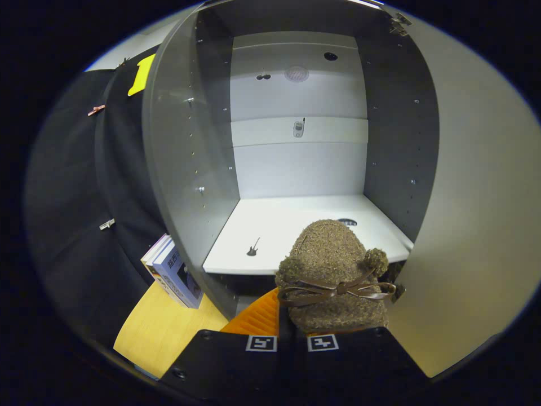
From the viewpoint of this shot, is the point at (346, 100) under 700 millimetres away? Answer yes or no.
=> Yes
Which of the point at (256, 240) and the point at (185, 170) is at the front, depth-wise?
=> The point at (185, 170) is closer.
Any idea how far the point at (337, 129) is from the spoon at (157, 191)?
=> I don't see any spoon in this image.
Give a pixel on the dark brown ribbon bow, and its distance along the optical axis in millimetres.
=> (340, 288), 97 millimetres
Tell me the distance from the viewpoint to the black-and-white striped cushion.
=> I can't see the black-and-white striped cushion here.
